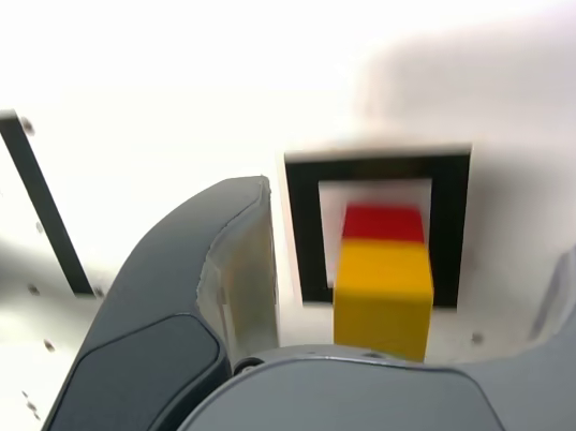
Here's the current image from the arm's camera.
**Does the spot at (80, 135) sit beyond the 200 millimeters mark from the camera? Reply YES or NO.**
YES

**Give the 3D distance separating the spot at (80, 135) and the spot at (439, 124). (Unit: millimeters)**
211 millimeters

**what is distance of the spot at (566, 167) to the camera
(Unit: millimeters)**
213 millimeters

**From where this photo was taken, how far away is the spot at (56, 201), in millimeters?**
286 millimeters

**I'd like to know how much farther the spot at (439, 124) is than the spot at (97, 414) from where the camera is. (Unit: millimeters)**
154 millimeters

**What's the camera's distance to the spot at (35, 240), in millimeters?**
309 millimeters

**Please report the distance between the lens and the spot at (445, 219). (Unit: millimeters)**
238 millimeters

